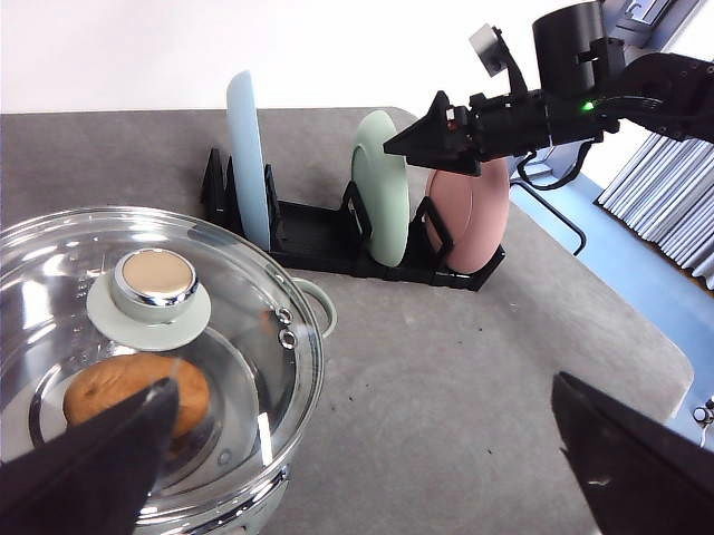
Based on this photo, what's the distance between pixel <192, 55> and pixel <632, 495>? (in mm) Approx. 814 millimetres
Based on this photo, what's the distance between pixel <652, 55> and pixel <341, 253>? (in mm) Approx. 418 millimetres
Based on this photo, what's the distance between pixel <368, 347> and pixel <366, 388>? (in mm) Approx. 59 millimetres
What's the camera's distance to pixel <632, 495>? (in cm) Approx. 8.5 centimetres
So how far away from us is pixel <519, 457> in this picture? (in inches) Approx. 22.2 inches
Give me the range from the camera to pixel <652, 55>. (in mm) Approx. 421 millimetres
